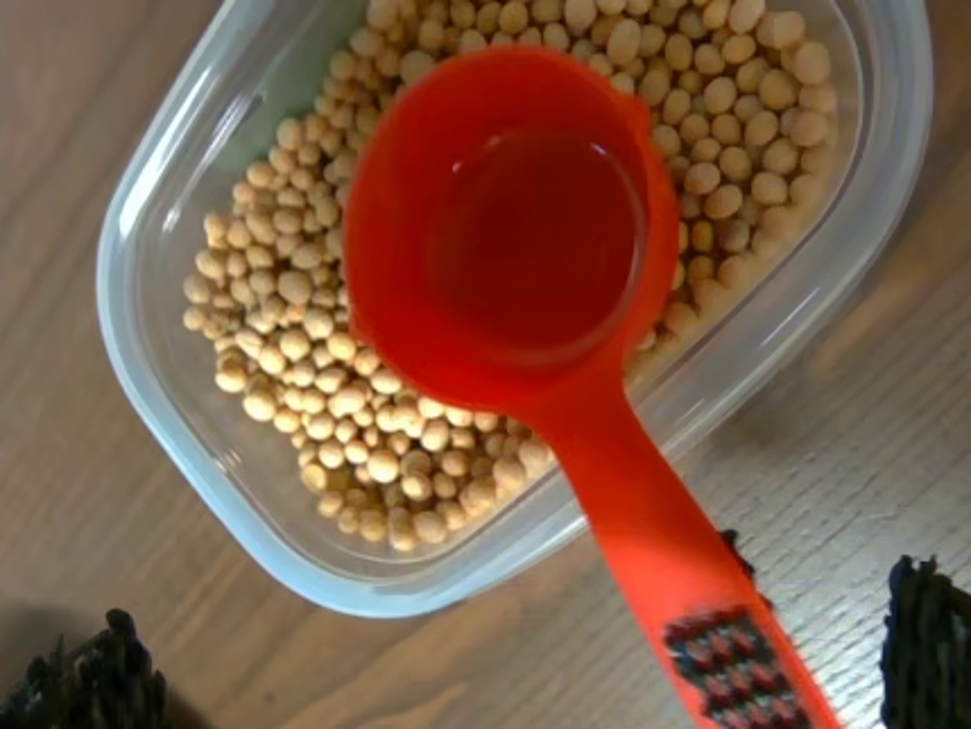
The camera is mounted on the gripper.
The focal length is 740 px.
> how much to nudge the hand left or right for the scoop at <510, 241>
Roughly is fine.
Right: 3 millimetres
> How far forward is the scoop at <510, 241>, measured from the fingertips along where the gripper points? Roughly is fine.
~81 millimetres
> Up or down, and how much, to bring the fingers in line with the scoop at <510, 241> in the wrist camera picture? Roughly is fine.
Up: 38 millimetres
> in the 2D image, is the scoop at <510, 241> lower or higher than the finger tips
Higher
